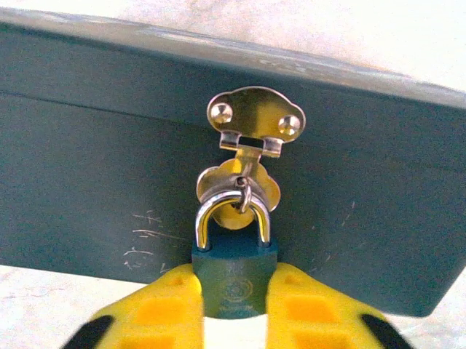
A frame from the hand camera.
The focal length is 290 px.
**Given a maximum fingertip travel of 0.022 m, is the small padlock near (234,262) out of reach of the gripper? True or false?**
false

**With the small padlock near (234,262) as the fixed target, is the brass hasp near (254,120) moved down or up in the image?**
down

